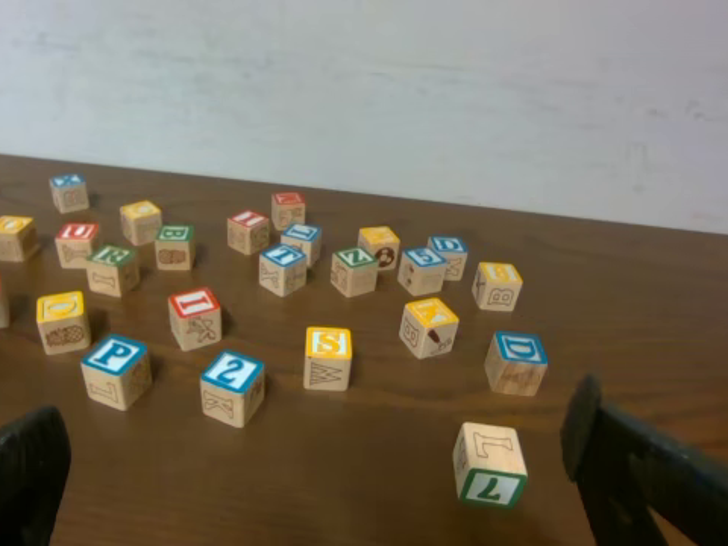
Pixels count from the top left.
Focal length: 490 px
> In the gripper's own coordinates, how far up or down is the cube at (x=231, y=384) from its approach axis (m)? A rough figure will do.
down by 0.11 m
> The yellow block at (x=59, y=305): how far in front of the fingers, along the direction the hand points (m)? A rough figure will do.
0.23 m
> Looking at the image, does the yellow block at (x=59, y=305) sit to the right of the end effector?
no
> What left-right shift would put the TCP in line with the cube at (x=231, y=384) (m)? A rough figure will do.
left by 0.05 m
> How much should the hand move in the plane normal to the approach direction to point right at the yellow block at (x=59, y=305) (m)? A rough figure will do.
left by 0.18 m, down by 0.09 m
